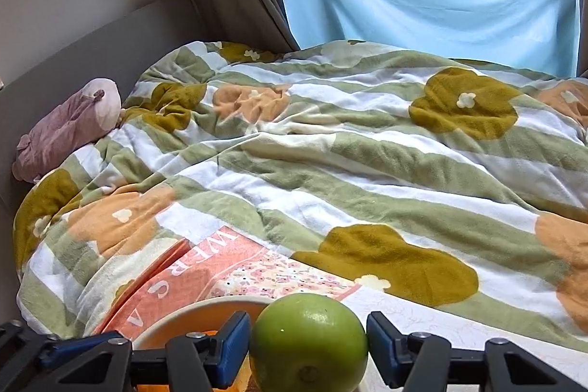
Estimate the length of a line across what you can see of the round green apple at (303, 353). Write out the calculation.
Actual size ≈ 4.2 cm
Endpoints: (249, 353), (367, 353)
Size in the image = 367 − 249 = 118 px
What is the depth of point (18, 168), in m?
0.808
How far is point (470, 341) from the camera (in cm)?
24.3
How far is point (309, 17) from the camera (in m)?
1.318
